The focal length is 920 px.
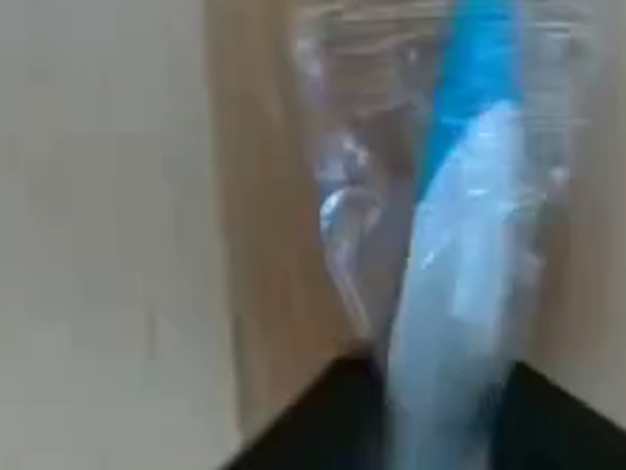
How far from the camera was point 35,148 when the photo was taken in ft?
0.245

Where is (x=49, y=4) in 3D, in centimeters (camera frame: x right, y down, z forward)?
(-2.0, -1.8, 7.2)

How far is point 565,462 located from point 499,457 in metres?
0.014

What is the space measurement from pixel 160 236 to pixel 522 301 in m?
0.032

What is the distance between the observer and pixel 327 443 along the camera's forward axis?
3.11 inches

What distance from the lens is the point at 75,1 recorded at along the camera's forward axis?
72 mm

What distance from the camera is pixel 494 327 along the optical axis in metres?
0.081

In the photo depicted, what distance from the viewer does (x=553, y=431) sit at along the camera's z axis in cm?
8.2

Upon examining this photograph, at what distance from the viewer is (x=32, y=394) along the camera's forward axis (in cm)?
8.3

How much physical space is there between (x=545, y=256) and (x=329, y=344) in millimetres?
20

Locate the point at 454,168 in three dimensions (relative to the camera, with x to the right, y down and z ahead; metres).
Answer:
(0.012, -0.005, 0.076)

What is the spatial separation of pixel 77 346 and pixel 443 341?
3.2 centimetres

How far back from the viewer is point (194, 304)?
0.079 meters

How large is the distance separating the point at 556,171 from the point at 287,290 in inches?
0.98

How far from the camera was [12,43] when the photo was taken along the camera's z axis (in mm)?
74

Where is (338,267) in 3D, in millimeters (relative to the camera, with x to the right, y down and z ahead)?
(2, 3, 79)

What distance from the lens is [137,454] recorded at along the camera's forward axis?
0.278 ft
